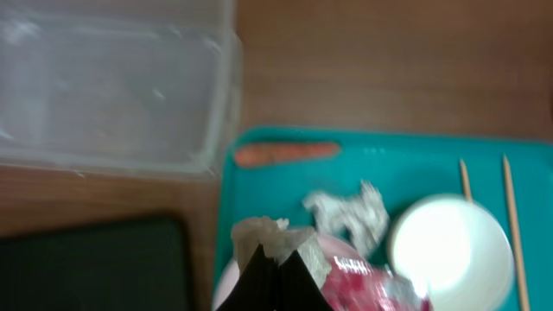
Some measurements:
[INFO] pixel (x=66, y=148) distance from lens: 0.33 m
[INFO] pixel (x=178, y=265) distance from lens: 0.32 m
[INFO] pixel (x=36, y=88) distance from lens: 0.34 m
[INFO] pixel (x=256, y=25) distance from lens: 0.35 m
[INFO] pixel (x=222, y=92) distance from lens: 0.34 m
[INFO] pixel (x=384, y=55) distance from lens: 0.35 m
